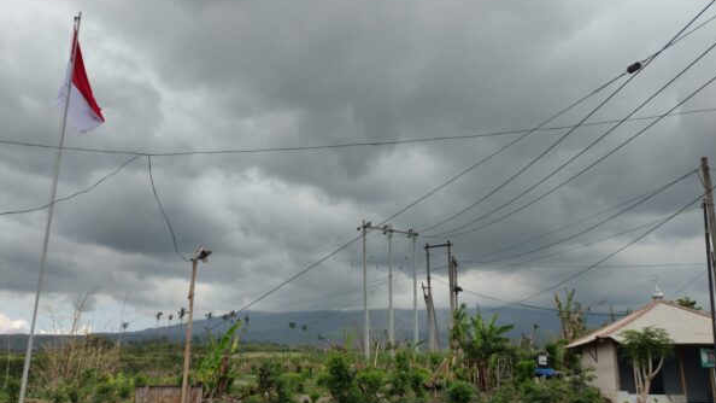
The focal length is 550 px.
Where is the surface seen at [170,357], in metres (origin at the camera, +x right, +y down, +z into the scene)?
(-12.52, 10.45, 36.88)

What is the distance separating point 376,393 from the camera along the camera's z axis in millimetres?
16298

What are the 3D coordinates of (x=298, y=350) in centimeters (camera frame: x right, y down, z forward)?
(-383, 959, 3543)

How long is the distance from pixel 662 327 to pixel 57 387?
22278 millimetres

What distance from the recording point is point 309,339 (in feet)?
117

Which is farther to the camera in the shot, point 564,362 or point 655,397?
point 564,362

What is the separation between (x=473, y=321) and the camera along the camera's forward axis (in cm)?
2169

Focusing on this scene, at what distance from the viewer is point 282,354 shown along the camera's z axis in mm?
33593

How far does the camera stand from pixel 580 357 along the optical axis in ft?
83.8

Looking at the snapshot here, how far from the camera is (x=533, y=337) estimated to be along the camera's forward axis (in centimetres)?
3201

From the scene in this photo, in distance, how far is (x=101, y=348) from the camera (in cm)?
2126

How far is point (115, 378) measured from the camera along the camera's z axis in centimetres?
2035

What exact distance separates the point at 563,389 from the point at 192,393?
10.8 metres

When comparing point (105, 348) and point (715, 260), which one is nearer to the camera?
point (715, 260)

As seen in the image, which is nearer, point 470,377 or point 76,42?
point 76,42

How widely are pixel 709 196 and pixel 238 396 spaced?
16.4 meters

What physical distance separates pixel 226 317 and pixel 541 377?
1555cm

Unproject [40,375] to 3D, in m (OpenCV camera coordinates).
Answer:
(-11.49, 6.31, 20.00)

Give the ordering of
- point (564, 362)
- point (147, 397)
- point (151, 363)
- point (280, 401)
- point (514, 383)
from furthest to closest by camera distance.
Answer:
1. point (151, 363)
2. point (564, 362)
3. point (514, 383)
4. point (280, 401)
5. point (147, 397)

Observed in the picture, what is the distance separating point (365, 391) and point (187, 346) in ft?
23.5

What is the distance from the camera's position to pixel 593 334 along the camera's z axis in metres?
24.3

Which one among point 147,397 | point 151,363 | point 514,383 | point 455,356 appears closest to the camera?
point 147,397

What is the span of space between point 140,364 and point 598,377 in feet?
83.8
